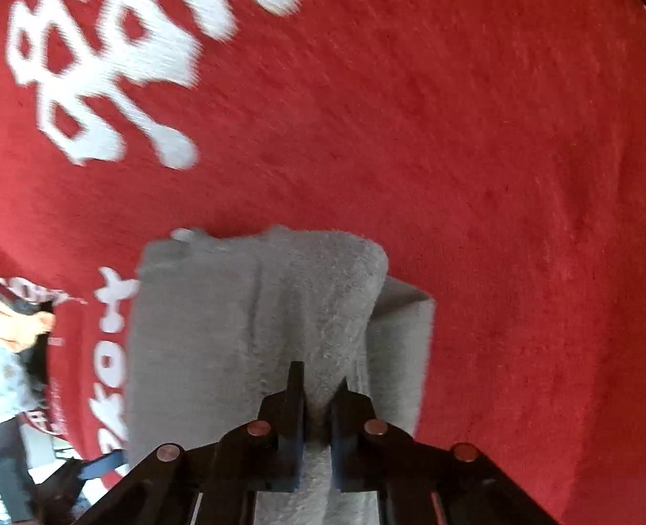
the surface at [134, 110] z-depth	10.6 cm
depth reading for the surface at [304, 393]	9.4 cm
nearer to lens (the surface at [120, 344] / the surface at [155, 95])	the surface at [155, 95]
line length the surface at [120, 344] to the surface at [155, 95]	33.7 cm
